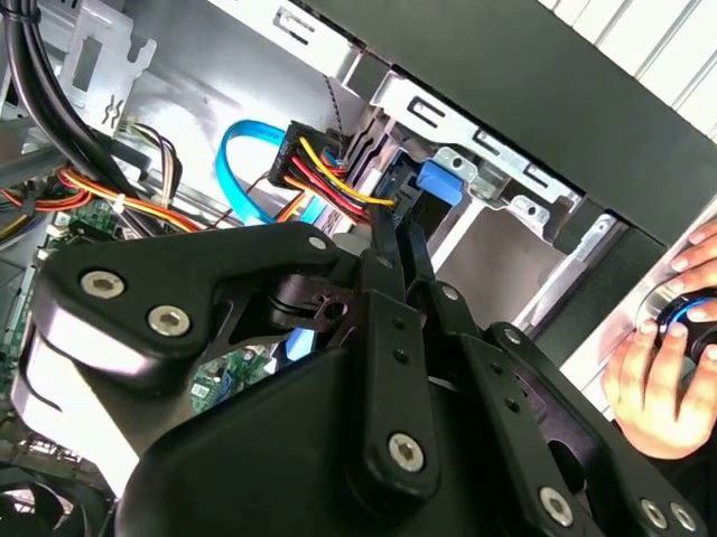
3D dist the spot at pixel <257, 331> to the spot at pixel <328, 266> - 1.0 inches
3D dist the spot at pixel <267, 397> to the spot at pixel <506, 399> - 1.8 inches
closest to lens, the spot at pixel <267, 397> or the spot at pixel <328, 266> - the spot at pixel <267, 397>
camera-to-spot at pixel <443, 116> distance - 5.5 inches
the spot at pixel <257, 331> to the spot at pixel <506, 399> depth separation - 1.0 inches
